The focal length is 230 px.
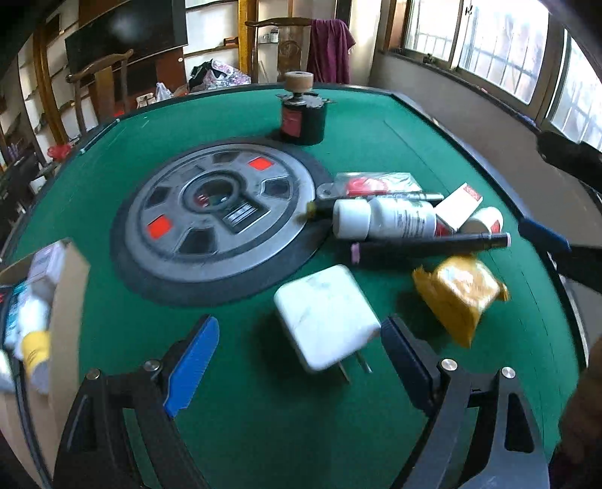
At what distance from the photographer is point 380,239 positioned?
15.9 centimetres

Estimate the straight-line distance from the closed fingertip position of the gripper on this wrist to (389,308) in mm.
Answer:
62

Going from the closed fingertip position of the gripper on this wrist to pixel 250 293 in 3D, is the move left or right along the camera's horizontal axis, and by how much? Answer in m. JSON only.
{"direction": "left", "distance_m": 0.032}

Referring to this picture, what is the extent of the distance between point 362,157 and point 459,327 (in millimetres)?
215

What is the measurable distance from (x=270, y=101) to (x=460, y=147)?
367mm

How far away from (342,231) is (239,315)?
0.09 meters

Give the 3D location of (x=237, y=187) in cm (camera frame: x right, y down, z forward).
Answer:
(-6.0, -6.3, 21.0)

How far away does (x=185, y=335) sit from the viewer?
0.419 feet

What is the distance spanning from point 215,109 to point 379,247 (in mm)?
395

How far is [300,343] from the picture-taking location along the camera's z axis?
0.11 m

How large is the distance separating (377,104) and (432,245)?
418mm

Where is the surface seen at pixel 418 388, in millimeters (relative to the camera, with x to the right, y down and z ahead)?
(44, 51, 68)

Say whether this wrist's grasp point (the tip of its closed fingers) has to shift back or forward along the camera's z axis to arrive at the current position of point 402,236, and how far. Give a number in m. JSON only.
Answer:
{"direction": "forward", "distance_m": 0.025}

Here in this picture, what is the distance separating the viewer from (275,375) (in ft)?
0.39

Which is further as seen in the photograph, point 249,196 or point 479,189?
point 479,189

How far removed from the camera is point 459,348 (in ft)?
0.41

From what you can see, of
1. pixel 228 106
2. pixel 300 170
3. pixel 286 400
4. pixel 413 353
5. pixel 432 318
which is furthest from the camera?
pixel 228 106

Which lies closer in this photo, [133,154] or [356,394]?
[356,394]

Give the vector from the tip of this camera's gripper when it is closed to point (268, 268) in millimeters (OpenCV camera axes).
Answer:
(-22, -24, 29)

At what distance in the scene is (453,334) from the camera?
12.3cm

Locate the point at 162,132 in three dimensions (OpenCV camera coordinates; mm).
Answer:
(-234, -206, 303)

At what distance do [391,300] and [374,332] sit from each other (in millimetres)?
44

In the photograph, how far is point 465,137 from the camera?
34.37 inches

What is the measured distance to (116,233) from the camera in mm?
173

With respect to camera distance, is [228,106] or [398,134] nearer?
[398,134]

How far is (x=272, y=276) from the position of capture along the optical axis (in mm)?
156

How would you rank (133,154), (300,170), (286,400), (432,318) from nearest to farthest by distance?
(286,400)
(432,318)
(300,170)
(133,154)
